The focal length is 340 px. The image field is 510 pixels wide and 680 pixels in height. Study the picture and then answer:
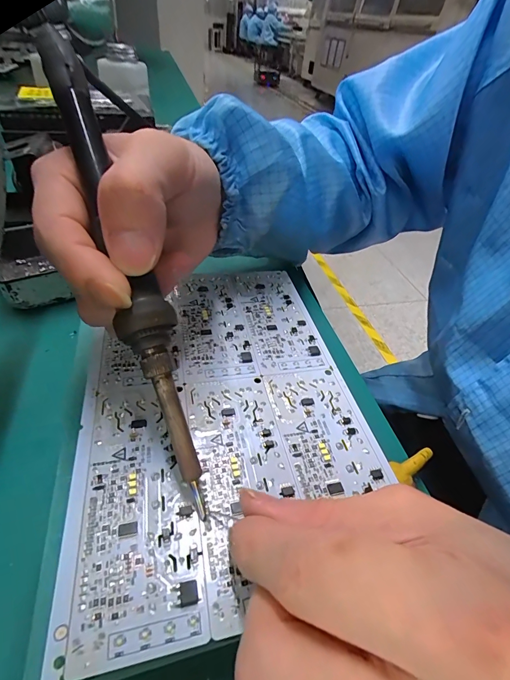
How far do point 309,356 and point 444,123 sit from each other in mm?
189

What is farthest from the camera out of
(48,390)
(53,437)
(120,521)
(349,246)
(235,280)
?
(349,246)

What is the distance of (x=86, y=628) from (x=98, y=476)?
0.163 ft

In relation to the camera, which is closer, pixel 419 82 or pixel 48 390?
pixel 48 390

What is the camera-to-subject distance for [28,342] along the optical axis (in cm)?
22.9

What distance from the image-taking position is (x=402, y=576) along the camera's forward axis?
75 mm

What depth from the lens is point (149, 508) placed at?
0.135 meters

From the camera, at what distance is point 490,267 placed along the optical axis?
237 millimetres

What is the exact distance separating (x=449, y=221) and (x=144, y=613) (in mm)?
327

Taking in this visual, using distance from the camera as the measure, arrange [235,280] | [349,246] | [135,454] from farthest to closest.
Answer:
[349,246], [235,280], [135,454]

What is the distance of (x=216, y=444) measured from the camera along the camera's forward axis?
0.158m

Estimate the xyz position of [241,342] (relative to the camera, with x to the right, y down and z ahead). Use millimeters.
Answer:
(-8, 1, 210)

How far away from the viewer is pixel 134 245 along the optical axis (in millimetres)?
123

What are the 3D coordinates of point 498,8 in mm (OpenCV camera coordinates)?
(147, -200, 207)

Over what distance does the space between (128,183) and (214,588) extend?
0.139m

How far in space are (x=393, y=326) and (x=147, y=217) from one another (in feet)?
4.799

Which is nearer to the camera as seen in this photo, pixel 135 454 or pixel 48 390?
pixel 135 454

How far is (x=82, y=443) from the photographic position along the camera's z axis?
0.153 metres

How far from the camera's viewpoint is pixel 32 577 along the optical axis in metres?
0.147

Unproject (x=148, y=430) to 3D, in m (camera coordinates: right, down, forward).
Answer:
(-0.049, 0.042, 0.160)

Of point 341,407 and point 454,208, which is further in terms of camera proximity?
point 454,208

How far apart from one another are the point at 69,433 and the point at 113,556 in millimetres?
79

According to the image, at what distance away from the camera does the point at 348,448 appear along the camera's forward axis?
0.541 ft
